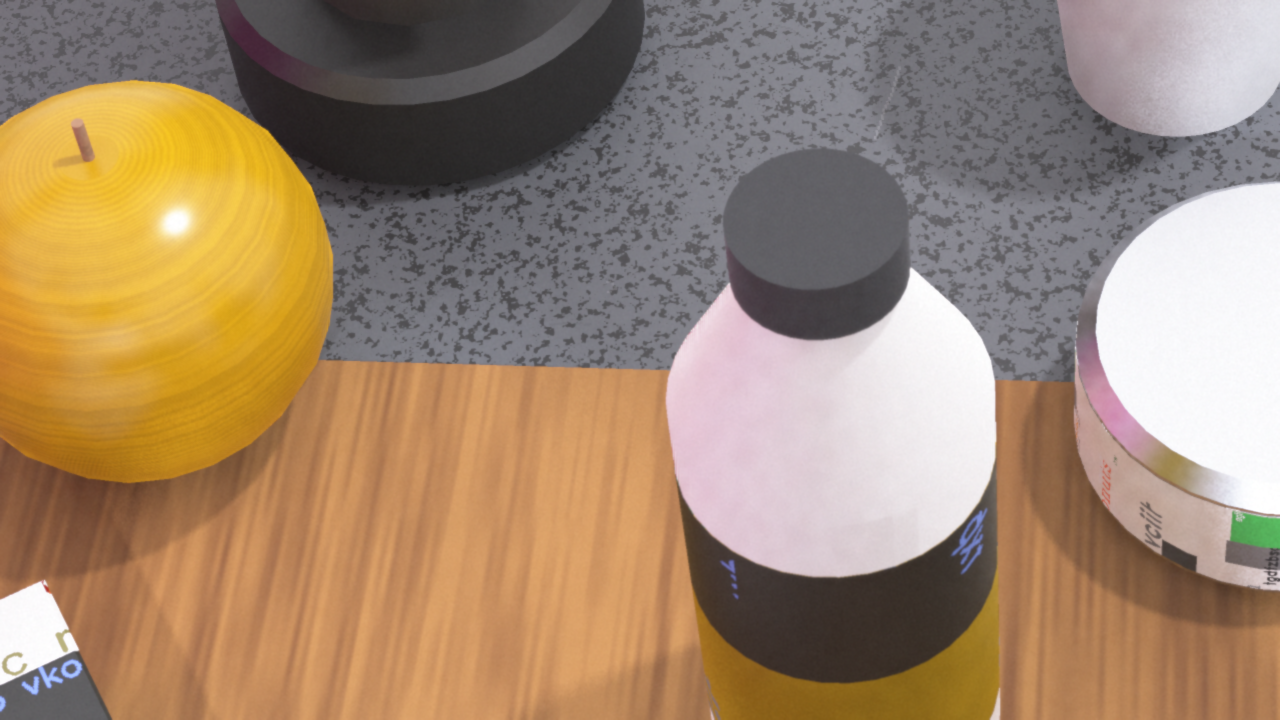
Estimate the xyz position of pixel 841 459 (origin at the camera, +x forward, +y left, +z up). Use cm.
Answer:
(54.0, -3.3, -1.6)

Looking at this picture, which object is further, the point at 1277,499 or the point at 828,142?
the point at 828,142

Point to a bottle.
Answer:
(836,463)

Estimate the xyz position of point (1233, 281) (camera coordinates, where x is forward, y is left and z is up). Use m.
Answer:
(0.658, -0.120, 0.016)

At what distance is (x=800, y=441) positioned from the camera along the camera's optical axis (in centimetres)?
53.9

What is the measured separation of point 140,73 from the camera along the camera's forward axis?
2.540 ft

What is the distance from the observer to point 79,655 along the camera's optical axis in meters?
0.627

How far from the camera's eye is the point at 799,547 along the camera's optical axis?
55.1 cm

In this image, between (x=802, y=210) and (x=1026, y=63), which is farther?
(x=1026, y=63)

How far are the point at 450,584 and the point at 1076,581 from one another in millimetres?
128

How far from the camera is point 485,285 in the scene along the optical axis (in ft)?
2.373

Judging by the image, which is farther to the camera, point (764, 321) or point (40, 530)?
point (40, 530)

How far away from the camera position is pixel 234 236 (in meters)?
0.650

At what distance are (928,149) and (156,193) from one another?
18.5 centimetres

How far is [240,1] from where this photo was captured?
2.415 feet

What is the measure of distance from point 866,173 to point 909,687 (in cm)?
10.7

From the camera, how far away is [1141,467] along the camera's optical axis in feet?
2.097

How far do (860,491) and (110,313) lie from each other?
174 mm
